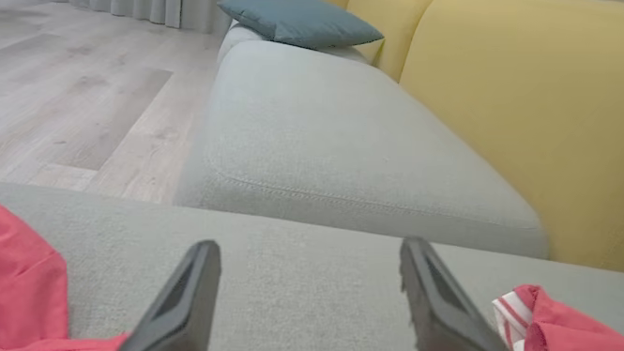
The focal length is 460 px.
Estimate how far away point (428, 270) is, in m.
0.092
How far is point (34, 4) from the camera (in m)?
3.030
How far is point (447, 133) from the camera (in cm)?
96.8
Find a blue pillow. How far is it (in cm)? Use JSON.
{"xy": [300, 21], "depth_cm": 160.9}
